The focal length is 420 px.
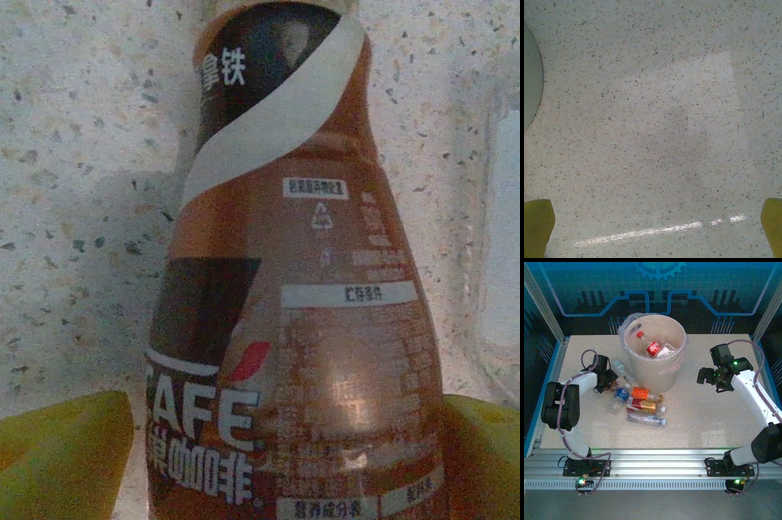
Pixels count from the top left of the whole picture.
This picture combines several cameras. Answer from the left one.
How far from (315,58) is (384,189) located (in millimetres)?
26

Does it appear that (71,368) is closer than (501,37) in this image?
Yes

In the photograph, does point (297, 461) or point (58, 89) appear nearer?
point (297, 461)

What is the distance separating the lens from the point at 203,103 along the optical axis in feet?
0.273

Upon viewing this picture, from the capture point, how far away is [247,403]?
0.063 m

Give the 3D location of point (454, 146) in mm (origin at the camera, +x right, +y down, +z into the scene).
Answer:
(60, -35, 127)

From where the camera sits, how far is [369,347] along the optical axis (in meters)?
0.065

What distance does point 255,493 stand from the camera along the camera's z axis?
62 mm

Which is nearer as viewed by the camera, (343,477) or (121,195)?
(343,477)

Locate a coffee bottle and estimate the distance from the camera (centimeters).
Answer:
[296, 325], 6.4 centimeters

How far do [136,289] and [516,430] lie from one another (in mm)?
85

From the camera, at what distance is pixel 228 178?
0.073 m

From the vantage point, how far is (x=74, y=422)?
0.075 metres

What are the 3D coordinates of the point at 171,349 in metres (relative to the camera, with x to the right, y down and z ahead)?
(-0.015, 0.015, 0.072)

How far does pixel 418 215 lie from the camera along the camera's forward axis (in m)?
0.126

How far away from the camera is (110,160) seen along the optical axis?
10.0cm

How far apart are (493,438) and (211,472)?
4.6 cm
